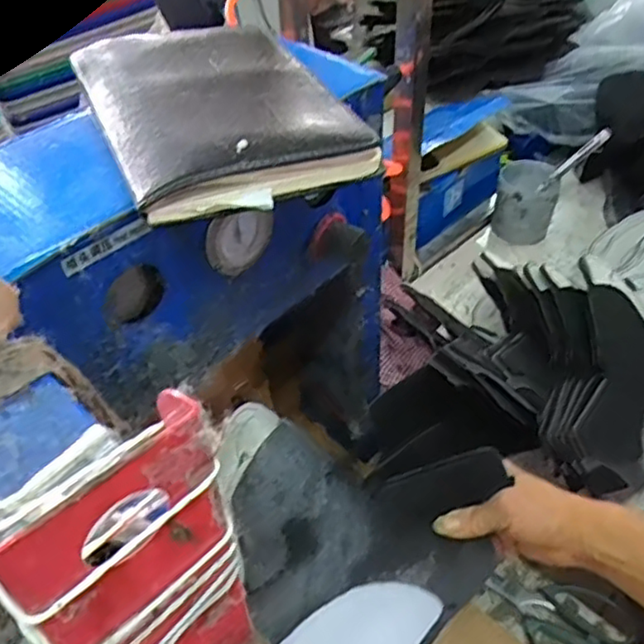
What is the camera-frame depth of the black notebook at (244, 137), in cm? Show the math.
Opposite edges: (119, 168), (373, 131)
Actual size across the view ≈ 16.4 cm
Size in pixels = √((373 - 119)² + (168 - 131)²) = 257 px
Focal length ≈ 660 px
Depth = focal length · actual size / size in pixels = 660 · 16.4 / 257 = 42.1 cm
